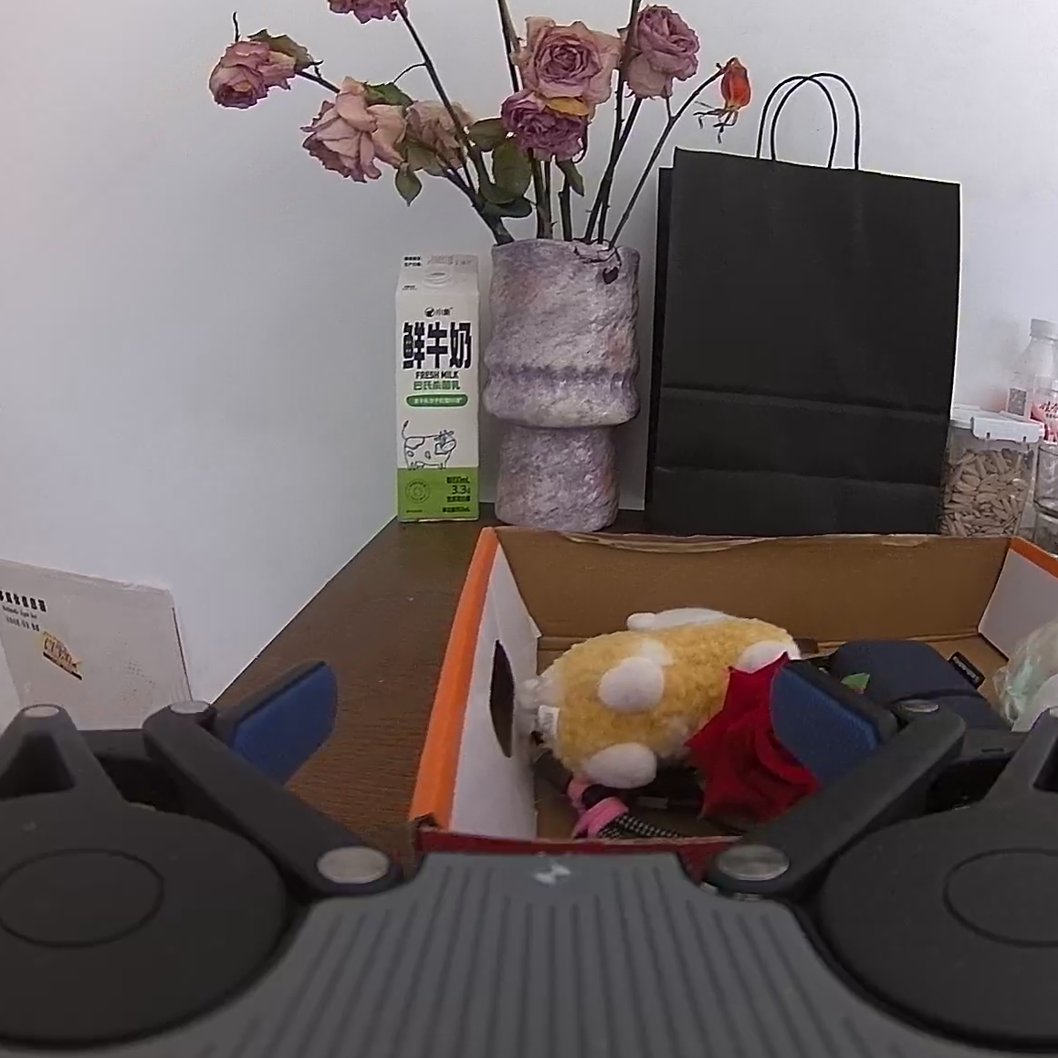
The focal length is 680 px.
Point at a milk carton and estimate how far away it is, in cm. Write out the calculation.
Location: (441, 284)
Opposite edges: (437, 256), (437, 519)
Span in the image = 519 - 256 = 263 px
True span ≈ 23.2 cm
Distance from the camera = focal length * true span / span in the image = 680 * 23.2 / 263 = 60.0 cm
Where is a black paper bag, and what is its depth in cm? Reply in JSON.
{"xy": [806, 288], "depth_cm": 50.8}
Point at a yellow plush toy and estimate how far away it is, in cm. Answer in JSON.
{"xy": [618, 705], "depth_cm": 21.9}
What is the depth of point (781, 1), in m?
0.525
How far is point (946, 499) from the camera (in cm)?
53.8
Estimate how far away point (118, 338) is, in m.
0.688
